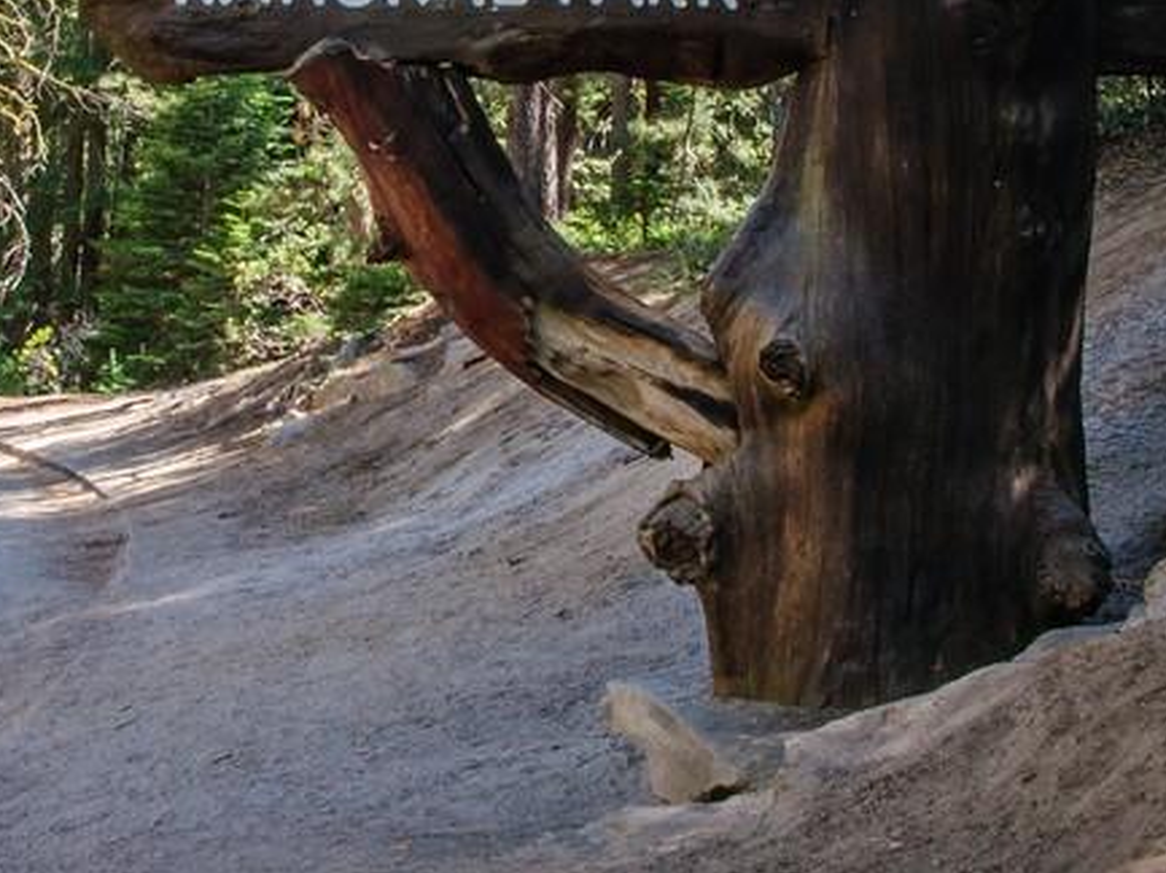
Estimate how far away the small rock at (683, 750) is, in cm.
519.1
